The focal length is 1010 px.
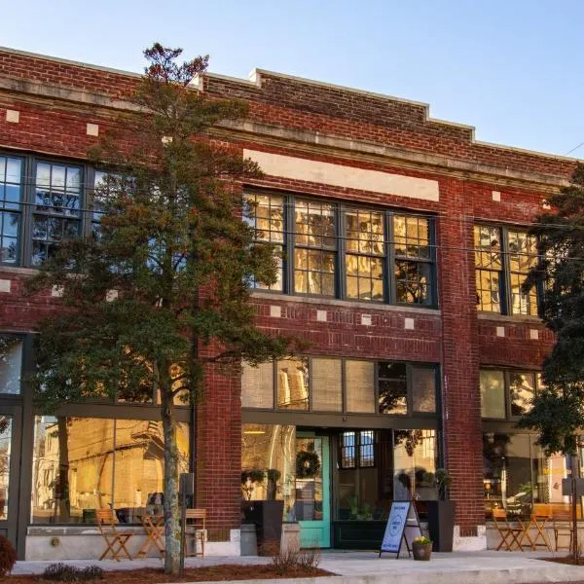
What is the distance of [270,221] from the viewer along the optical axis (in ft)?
68.3

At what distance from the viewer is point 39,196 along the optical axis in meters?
18.6

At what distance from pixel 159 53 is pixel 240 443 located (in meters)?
7.67

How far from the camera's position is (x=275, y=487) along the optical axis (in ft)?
65.9

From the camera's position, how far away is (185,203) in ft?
51.9

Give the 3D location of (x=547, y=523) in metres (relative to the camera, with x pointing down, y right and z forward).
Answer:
(5.06, 5.59, 22.03)

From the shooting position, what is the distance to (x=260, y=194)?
20844mm

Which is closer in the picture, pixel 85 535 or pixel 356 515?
pixel 85 535

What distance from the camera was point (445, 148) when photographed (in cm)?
2295

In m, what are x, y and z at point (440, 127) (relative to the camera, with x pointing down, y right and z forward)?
(-3.78, 3.40, 23.08)

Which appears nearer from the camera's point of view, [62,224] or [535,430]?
[62,224]

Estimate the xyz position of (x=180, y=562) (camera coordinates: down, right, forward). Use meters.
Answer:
(4.02, -1.66, 14.98)

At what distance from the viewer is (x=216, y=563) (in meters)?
17.0

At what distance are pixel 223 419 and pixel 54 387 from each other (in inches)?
196

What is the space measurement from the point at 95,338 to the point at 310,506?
7921 mm

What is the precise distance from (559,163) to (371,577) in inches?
503

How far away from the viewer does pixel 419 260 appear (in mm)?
22203

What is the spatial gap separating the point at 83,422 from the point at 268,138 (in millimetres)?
6925

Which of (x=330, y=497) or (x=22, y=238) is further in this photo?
(x=330, y=497)

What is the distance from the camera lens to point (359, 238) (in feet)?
69.9

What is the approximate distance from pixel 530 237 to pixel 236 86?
7.82 metres
